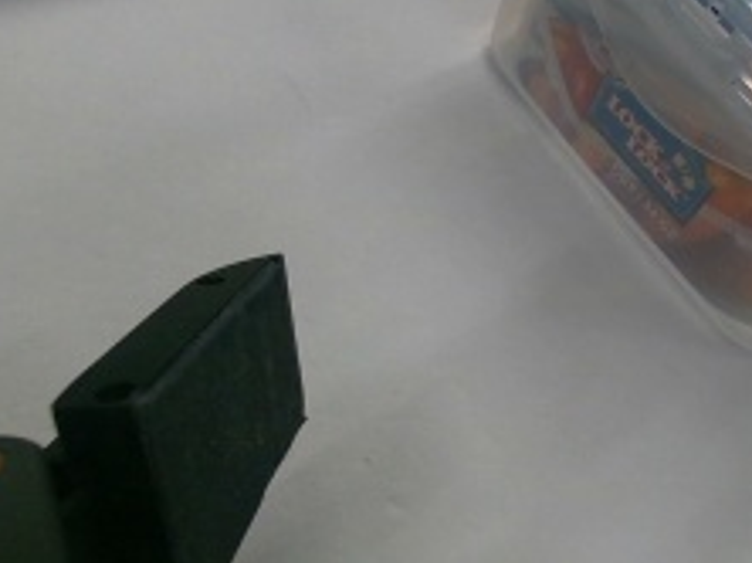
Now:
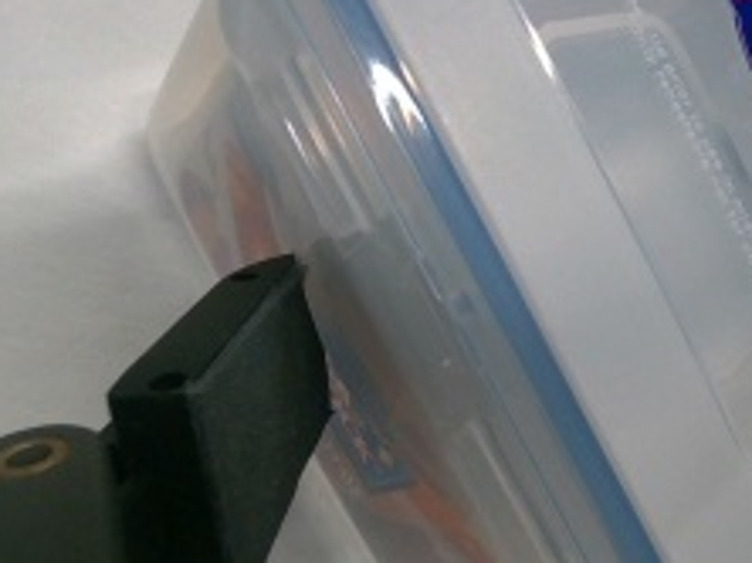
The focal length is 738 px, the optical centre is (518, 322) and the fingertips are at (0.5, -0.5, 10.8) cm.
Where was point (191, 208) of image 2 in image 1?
[528, 84]
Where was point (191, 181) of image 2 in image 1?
[526, 64]
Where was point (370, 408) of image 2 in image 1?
[674, 144]
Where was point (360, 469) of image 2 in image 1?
[673, 209]
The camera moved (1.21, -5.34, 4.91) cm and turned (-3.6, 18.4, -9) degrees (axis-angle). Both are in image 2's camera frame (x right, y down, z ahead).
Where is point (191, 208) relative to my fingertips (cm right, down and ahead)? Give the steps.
Match in image 1: (528, 84)
Lens distortion: small
Without the rotation = (528, 84) rotated by (3.6, -18.4, 9) degrees = (327, 6)
Shift in y = 6 - 208 = -202 px
Pixels from centre = 6 - 322 = -316 px
Depth = (focal length · move down - pixels from centre · move ahead) / shift = (738 · (-5.34) - (-316) · 4.91) / (-202) = (-3940.92 - (-1551.56)) / (-202) = -2389.36 / (-202) = 11.8 cm
Right of the camera = (x - centre x) · depth / focal length = (191 - 518) · 11.8 / 738 = -5.2 cm
Down from the camera = (y - centre y) · depth / focal length = (208 - 322) · 11.8 / 738 = -1.8 cm
From the fingertips = (right, down, depth) - fingertips = (-5.2, -1.8, 11.8) - (0.5, -0.5, 10.8) = (-5.7, -1.3, 1.0) cm
Between the fingers? no
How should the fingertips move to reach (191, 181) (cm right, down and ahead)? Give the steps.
Match in image 1: (526, 64)
Lens distortion: small
Without the rotation = (526, 64) rotated by (3.6, -18.4, 9) degrees = (328, -16)
Shift in y = -16 - 181 = -197 px
Pixels from centre = -16 - 322 = -338 px
Depth = (focal length · move down - pixels from centre · move ahead) / shift = (738 · (-5.34) - (-338) · 4.91) / (-197) = (-3940.92 - (-1659.58)) / (-197) = -2281.34 / (-197) = 11.6 cm
Right of the camera = (x - centre x) · depth / focal length = (191 - 518) · 11.6 / 738 = -5.1 cm
Down from the camera = (y - centre y) · depth / focal length = (181 - 322) · 11.6 / 738 = -2.2 cm
From the fingertips = (right, down, depth) - fingertips = (-5.1, -2.2, 11.6) - (0.5, -0.5, 10.8) = (-5.6, -1.7, 0.8) cm
Between the fingers? no
